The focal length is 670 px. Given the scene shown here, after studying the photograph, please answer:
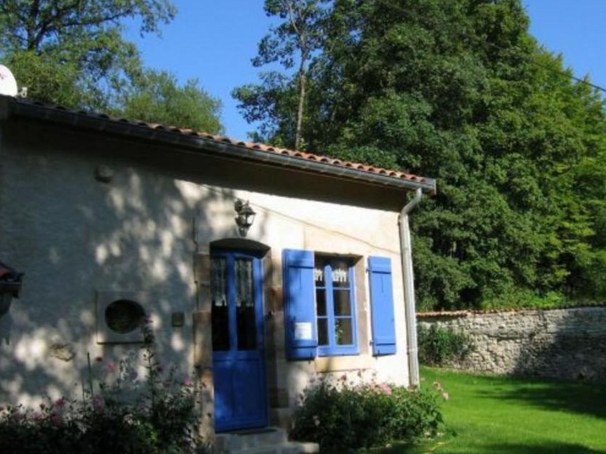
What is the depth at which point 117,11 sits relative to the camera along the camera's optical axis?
2541 cm

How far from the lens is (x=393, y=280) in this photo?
9.69 metres

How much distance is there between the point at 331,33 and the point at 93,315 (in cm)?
1872

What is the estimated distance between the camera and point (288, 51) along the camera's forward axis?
2440 cm

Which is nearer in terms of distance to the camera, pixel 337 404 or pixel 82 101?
pixel 337 404

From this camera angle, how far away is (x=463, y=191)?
20878 mm

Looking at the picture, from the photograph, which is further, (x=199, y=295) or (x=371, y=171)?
(x=371, y=171)

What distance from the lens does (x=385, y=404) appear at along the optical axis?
8.04m

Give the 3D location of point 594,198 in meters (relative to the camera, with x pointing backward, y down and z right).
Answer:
(-29.81, -1.29, 13.11)

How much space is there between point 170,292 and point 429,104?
14.8 metres

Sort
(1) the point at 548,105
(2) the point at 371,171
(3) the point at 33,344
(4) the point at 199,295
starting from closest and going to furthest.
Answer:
1. (3) the point at 33,344
2. (4) the point at 199,295
3. (2) the point at 371,171
4. (1) the point at 548,105

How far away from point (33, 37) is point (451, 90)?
14.5m

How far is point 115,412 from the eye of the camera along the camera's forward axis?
19.9 ft

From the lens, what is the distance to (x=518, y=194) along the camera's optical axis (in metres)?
22.6

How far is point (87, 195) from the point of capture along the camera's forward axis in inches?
269

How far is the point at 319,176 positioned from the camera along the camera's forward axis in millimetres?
8774

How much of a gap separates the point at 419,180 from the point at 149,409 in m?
5.11

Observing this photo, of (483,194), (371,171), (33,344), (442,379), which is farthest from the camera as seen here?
(483,194)

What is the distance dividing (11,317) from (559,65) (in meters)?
30.1

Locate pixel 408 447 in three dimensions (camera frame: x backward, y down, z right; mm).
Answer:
(-7583, 2531, 1216)

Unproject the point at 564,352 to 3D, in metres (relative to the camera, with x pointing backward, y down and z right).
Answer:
(-16.84, 3.21, 6.69)

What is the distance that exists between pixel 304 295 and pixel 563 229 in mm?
22559

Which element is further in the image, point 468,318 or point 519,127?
point 519,127
